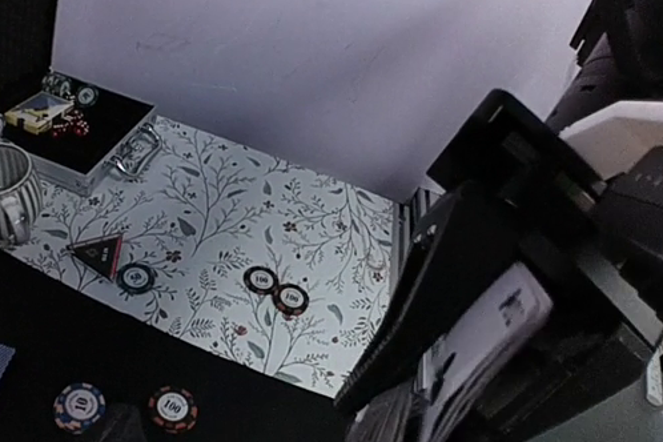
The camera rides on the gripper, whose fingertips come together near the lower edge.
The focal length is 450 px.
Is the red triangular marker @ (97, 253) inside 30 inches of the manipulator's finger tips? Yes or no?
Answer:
yes
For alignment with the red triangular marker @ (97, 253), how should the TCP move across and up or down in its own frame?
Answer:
left 8.1 inches, then down 6.2 inches
